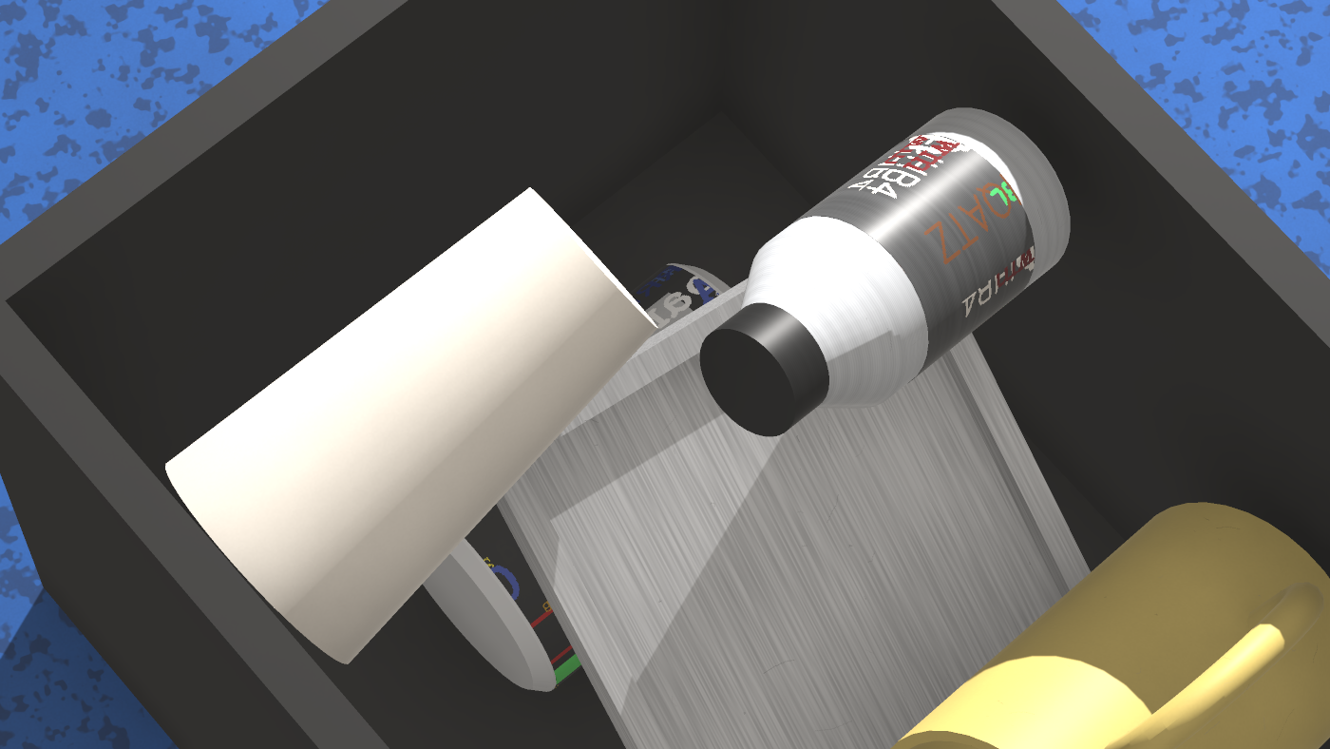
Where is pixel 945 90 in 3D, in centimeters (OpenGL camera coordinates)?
(7.4, 7.5, -111.1)

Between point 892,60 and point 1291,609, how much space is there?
19.3 cm

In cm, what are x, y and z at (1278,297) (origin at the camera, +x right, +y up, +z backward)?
(14.8, 1.9, -102.0)

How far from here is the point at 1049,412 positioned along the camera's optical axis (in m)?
1.208

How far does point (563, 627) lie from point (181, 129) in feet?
0.522

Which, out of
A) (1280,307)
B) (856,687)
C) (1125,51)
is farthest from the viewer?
(1125,51)

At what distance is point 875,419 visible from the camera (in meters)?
1.096

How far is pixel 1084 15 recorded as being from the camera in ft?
4.233

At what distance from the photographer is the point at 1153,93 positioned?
1.281m

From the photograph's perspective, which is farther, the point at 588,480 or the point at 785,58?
the point at 785,58

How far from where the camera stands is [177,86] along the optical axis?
1.277m

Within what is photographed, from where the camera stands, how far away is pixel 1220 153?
4.180ft

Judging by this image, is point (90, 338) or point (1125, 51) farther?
point (1125, 51)

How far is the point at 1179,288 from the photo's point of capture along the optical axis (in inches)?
42.02

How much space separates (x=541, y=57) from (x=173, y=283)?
0.125m

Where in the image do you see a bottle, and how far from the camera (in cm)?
(888, 273), 102.0 cm

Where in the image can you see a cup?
(410, 424)

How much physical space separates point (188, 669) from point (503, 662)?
0.442ft

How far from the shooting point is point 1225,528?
1095 mm
